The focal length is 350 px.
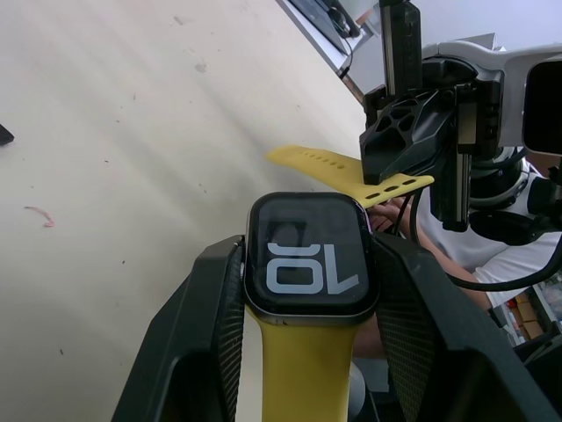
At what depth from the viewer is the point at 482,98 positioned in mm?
153

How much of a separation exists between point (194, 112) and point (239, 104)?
0.06 meters

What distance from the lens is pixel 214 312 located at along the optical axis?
65 millimetres

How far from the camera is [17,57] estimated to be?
16.5cm

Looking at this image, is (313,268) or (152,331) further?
(313,268)

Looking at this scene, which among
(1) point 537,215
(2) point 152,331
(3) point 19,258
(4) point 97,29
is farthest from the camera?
(1) point 537,215

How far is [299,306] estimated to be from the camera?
81 millimetres

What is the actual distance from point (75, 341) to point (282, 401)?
3.05 inches

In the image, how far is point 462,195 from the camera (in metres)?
0.18

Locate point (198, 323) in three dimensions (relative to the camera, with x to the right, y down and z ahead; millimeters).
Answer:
(-14, 21, 62)

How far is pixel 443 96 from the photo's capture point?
0.502 ft

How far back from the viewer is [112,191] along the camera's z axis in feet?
0.54

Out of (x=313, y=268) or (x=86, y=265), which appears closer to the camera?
(x=313, y=268)

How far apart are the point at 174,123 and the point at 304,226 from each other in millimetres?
159

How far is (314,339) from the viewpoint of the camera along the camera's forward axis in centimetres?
8.6

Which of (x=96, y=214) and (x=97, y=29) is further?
(x=97, y=29)

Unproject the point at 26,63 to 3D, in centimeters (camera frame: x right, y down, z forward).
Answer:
(-12.2, -7.1, 16.7)

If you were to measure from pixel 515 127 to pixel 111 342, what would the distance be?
20.4cm

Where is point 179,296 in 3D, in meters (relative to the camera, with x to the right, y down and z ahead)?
(-0.020, 0.018, 0.070)

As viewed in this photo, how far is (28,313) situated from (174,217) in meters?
0.08

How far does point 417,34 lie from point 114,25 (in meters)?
0.20

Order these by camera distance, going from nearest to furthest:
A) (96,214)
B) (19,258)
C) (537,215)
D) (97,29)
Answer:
(19,258) < (96,214) < (97,29) < (537,215)

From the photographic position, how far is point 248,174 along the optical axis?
25.2 cm
